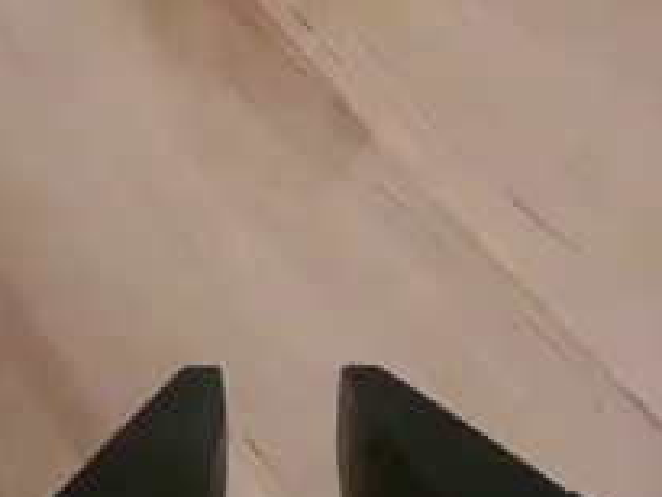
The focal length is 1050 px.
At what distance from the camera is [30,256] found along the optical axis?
0.361 m

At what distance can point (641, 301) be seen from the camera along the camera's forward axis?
0.267m

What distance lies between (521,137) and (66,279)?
159 millimetres

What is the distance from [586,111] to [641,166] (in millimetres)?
21

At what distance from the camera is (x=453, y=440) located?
0.090 m

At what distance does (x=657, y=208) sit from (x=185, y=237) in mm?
140

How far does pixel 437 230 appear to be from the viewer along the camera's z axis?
294mm

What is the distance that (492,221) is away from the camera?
0.943ft

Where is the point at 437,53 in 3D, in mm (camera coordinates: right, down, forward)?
(29, -56, 304)

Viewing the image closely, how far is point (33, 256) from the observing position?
36.0 centimetres

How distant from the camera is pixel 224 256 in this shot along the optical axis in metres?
0.324

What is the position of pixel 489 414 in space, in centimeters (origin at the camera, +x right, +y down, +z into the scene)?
(3.9, 4.3, 27.8)

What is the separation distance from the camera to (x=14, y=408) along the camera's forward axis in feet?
1.149

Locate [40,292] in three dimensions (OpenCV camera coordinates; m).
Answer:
(-0.101, 0.015, 0.355)

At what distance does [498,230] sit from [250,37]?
0.347 feet

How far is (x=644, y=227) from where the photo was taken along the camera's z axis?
270mm
